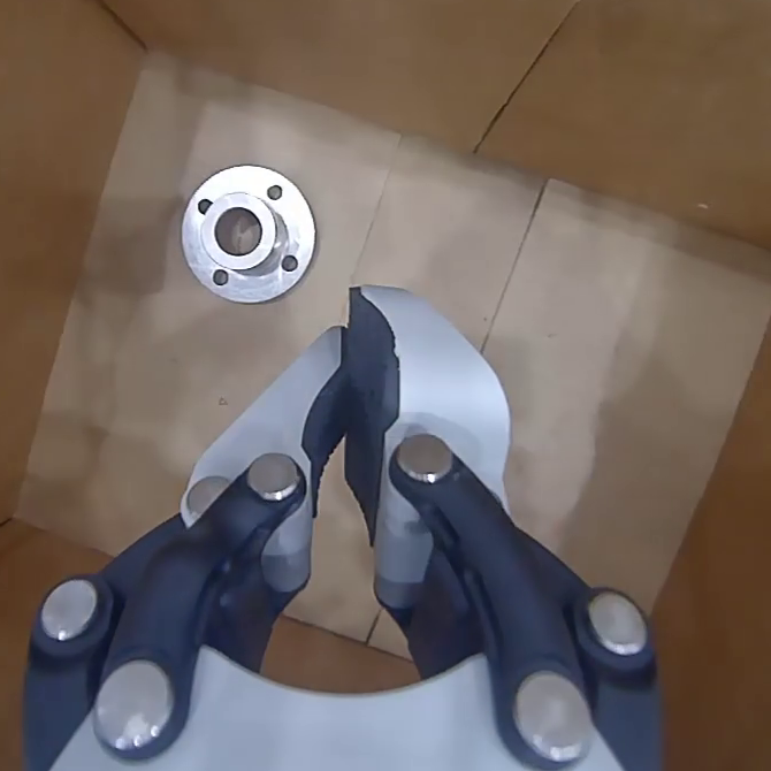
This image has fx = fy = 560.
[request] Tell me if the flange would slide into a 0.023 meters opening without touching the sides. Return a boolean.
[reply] false
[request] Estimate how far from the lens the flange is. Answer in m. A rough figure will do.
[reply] 0.23 meters
